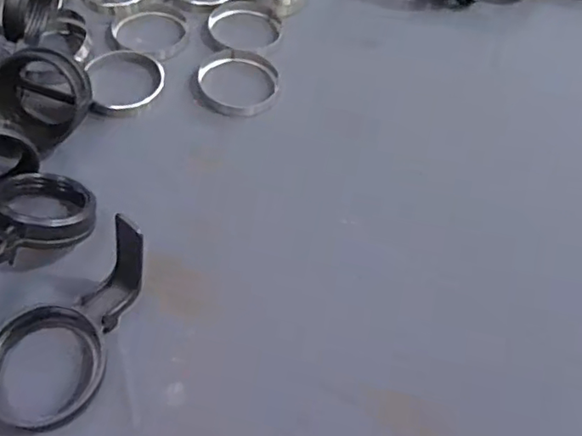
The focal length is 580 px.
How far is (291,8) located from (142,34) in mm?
152

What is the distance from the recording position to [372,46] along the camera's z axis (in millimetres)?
546

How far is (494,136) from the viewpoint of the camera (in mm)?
509

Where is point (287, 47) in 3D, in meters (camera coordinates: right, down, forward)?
(-0.004, -0.163, 0.531)

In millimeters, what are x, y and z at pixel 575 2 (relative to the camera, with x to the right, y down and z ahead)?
(300, -234, 625)

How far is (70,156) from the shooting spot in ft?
1.416

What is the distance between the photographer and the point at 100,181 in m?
0.424

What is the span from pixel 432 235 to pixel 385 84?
15.2cm

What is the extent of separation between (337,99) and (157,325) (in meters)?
0.253

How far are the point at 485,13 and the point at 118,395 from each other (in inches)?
19.58

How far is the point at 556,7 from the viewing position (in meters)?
0.614

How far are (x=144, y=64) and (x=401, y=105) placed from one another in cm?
23.1

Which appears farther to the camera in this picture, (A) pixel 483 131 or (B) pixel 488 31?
(B) pixel 488 31

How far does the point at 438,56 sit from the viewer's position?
544 mm

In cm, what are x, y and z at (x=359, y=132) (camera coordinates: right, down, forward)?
(5.7, -7.7, 49.9)

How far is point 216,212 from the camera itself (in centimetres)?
44.0

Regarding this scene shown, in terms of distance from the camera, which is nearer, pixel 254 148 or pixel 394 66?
pixel 254 148

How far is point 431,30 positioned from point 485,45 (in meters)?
0.052

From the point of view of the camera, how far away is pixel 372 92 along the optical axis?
520 millimetres

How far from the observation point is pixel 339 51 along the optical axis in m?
0.539
